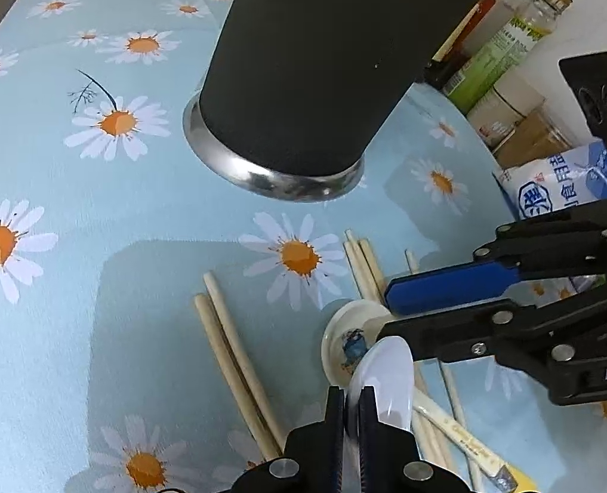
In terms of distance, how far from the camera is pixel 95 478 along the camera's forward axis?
0.093m

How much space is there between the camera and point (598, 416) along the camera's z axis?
203mm

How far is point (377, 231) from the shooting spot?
0.699 feet

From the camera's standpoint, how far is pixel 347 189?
8.73 inches

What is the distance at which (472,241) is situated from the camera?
248mm

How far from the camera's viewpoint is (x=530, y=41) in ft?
0.994

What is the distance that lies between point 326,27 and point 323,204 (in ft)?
0.333

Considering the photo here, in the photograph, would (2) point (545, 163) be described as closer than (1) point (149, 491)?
No

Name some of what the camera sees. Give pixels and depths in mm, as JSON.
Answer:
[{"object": "tall black holder", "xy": [340, 45], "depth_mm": 137}, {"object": "daisy tablecloth", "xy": [54, 326], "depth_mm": 118}, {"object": "cartoon spoon", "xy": [346, 338], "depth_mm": 154}, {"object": "white salt bag", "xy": [561, 188], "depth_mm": 277}, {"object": "plain white spoon", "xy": [391, 379], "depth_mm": 115}]

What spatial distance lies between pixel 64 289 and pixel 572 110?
18.37 inches

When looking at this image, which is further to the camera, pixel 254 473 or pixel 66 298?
pixel 66 298

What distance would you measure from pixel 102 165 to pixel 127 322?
0.288 ft

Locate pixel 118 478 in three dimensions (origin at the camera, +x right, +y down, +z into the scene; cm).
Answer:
(-6.7, 7.5, 9.7)

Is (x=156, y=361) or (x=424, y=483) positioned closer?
(x=424, y=483)

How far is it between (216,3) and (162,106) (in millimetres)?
225

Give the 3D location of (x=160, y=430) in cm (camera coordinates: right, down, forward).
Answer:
(-5.3, 6.2, 11.3)

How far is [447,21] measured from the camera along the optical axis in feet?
0.441

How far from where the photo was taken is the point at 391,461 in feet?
0.248
